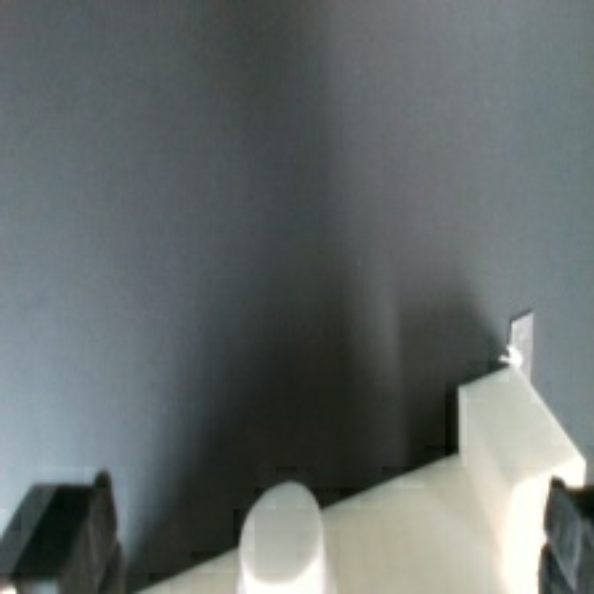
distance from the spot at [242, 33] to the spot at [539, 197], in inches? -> 3.5
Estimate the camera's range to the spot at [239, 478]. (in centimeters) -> 13.1
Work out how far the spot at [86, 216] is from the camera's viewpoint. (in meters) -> 0.105
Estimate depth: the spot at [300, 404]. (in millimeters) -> 128
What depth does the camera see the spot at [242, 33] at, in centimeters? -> 10.1
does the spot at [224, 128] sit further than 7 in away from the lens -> no
